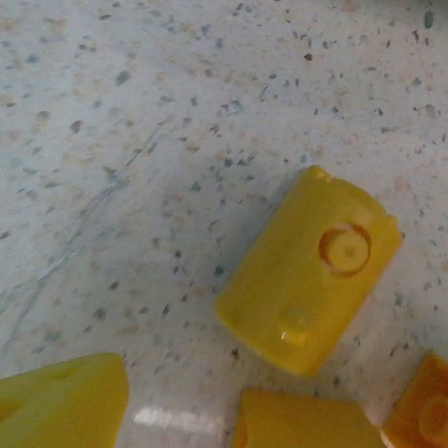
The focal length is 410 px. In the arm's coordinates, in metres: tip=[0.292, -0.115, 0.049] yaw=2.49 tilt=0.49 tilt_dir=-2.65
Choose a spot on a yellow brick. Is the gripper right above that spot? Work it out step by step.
Yellow brick: pixel (312, 437)
Going straight down, the gripper lands at: (286, 367)
Offset right in the image ≈ 0.008 m
Offset up in the image ≈ -0.020 m
Image right, in the arm's axes = (cos(yaw), sin(yaw)) = (cos(2.49), sin(2.49)) = (-0.795, 0.606)
Image up, in the arm's axes = (-sin(yaw), cos(yaw)) = (-0.606, -0.795)
Move = offset right × image right + offset up × image up = 0.008 × (-0.795, 0.606) + (-0.020) × (-0.606, -0.795) = (0.006, 0.021) m
Goal = tip + move = (0.292, -0.115) + (0.006, 0.021) = (0.298, -0.094) m
Length of the move = √(0.006² + 0.021²) = 0.022 m
Lined up (within 0.02 m)? 0.022 ≥ 0.02, so no
